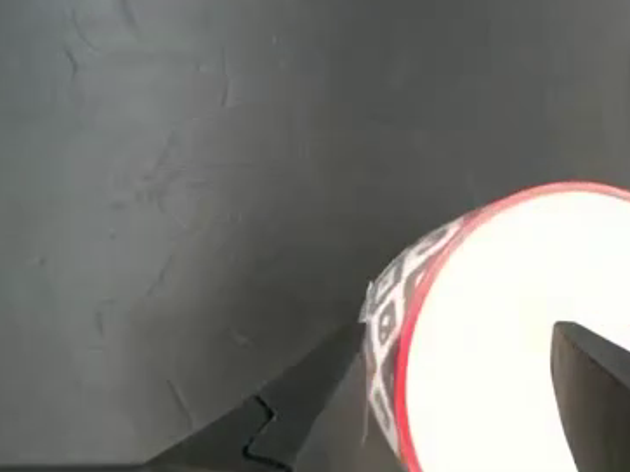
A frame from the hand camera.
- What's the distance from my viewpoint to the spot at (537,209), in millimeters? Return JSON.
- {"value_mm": 114}
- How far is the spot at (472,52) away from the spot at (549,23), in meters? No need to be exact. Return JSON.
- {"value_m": 0.04}
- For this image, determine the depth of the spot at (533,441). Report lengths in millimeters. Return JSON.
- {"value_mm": 109}
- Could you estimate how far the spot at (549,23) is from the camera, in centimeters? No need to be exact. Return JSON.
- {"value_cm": 23}
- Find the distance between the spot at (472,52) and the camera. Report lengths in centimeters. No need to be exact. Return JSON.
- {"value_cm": 23}
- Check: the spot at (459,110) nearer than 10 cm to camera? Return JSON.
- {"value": false}
